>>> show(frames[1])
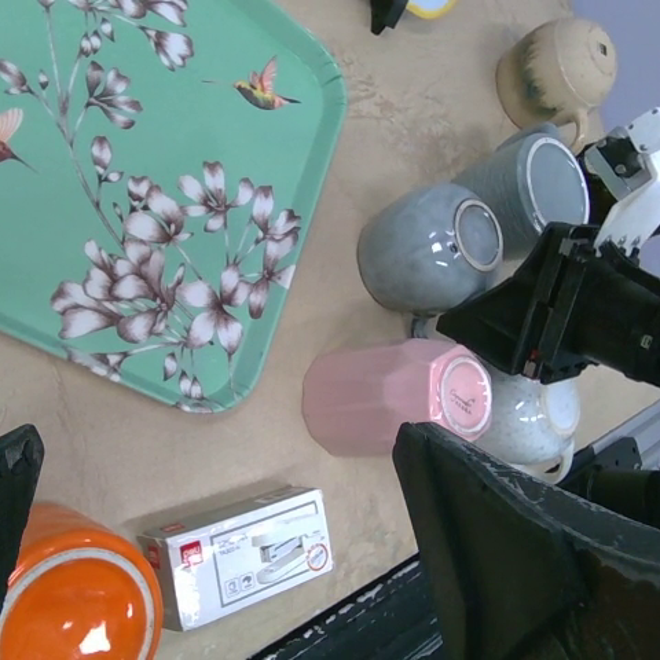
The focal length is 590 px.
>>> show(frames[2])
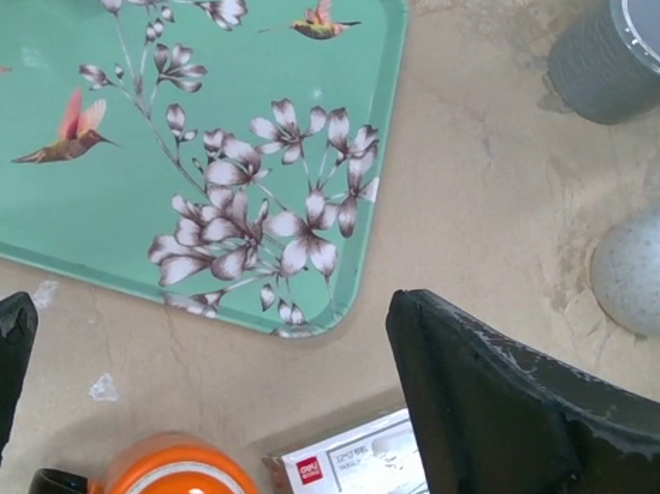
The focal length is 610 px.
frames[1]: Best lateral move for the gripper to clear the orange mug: right.
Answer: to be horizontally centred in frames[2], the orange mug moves right.
